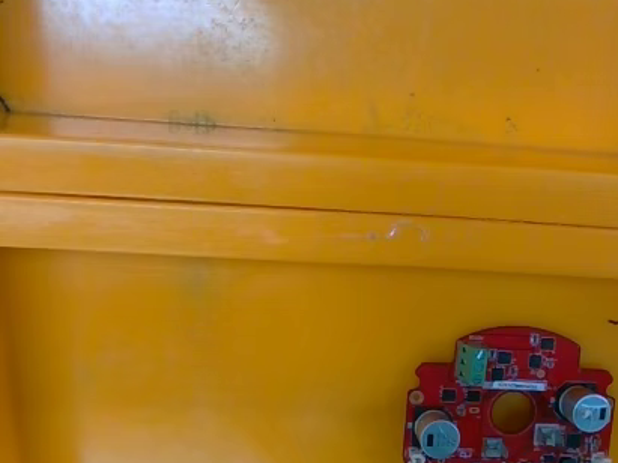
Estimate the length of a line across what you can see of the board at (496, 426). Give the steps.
Physical size ≈ 9.0 cm
Edge pixels: (406, 422), (610, 433)
Size in the image = √((610 − 406)² + (433 − 422)²) = 204 px
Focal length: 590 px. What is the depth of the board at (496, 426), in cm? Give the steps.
Distance = focal length × physical size ÷ size in the image = 590 × 9.0 ÷ 204 = 26.0 cm
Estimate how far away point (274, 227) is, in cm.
16.8
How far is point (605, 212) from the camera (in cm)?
16.9
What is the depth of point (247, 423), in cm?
25.6
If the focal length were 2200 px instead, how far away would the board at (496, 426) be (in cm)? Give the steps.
Distance = focal length × physical size ÷ size in the image = 2200 × 9.0 ÷ 204 = 97.1 cm
